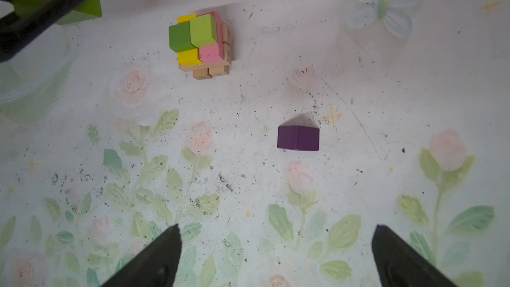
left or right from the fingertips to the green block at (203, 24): left
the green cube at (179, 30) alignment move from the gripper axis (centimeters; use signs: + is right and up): -12.2, 7.3
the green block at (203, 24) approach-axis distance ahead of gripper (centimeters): 21.4
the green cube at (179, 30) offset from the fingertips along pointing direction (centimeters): 21.8
